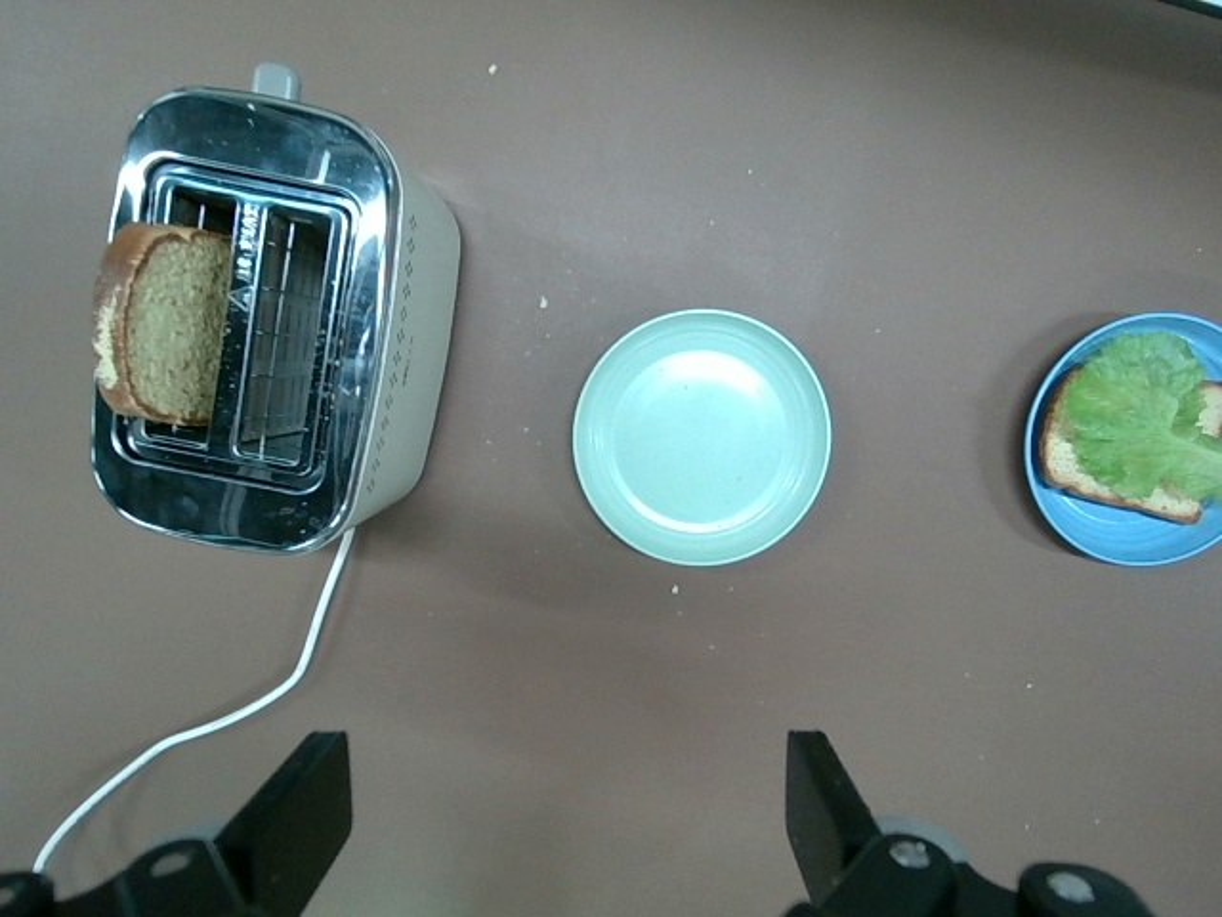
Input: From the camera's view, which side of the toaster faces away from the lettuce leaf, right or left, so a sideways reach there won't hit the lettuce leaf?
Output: left
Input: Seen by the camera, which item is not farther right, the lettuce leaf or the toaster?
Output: the toaster
